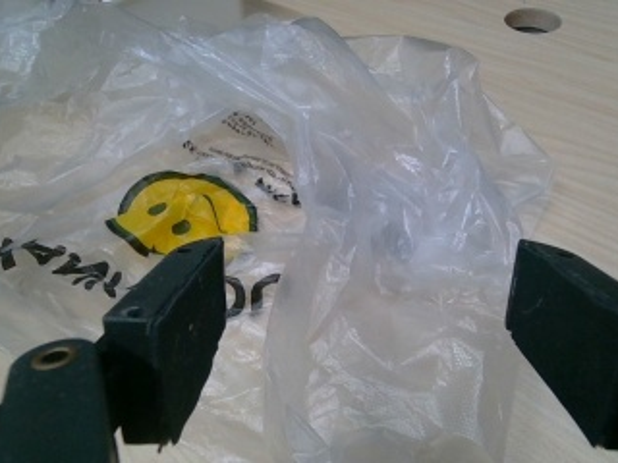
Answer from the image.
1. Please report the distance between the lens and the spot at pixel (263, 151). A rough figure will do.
303mm
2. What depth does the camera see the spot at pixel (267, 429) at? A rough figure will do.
185mm
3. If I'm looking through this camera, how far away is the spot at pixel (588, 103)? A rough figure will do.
298mm
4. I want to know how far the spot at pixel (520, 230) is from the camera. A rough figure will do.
197mm
